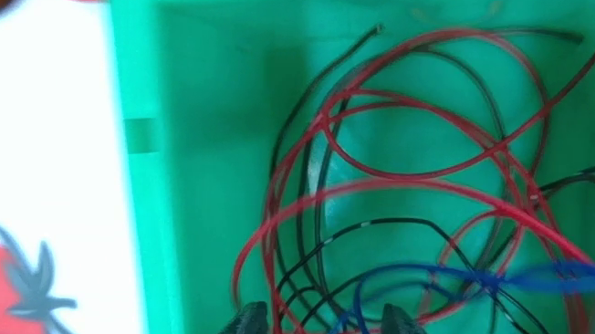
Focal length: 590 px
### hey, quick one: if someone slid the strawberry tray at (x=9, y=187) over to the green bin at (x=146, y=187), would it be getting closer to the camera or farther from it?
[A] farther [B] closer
[B]

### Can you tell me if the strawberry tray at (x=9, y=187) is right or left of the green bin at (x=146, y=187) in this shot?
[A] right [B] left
[B]

